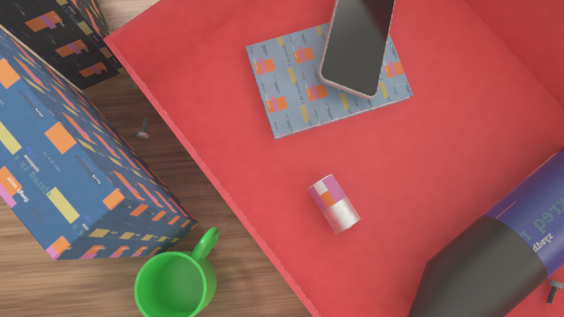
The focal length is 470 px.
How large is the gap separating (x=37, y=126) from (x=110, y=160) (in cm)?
6.5

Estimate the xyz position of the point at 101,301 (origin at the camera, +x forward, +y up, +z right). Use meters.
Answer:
(0.530, -0.161, -0.205)

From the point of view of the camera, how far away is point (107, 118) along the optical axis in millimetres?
571

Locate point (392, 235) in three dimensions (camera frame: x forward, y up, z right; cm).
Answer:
(54.5, -8.9, 12.8)

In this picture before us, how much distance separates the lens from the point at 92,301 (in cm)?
53.0

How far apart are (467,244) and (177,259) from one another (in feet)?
1.034

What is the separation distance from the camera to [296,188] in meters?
0.554

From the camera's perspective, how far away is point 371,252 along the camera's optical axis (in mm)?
541

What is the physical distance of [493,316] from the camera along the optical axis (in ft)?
1.488

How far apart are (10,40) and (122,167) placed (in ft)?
0.467

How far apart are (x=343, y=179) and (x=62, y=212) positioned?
348 mm

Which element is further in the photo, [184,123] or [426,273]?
[184,123]

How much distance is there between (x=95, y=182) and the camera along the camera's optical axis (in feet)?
0.913

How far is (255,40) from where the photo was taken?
0.589 m

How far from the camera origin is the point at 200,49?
0.586 metres

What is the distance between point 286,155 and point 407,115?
15.7 cm

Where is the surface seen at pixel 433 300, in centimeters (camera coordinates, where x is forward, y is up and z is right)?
(46.7, -14.1, 15.1)

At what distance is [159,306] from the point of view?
503 millimetres

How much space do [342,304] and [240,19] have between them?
0.368 metres
